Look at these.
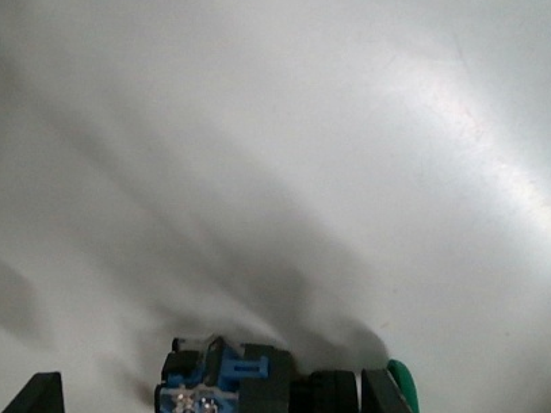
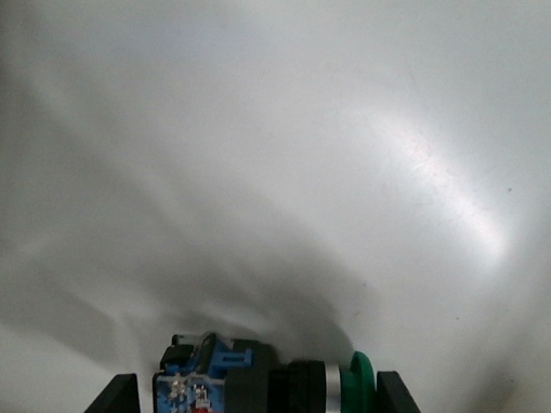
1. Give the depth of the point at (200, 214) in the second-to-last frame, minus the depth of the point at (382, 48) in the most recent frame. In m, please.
0.023 meters
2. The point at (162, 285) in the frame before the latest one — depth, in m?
0.171 meters
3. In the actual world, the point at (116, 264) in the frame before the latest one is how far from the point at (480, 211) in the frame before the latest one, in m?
0.117 meters
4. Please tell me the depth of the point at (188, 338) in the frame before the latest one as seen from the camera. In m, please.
0.176 meters
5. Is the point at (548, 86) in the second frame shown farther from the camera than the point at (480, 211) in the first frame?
nope
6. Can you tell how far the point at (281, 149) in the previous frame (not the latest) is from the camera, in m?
0.158 meters
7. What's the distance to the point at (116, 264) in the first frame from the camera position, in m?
0.168 meters
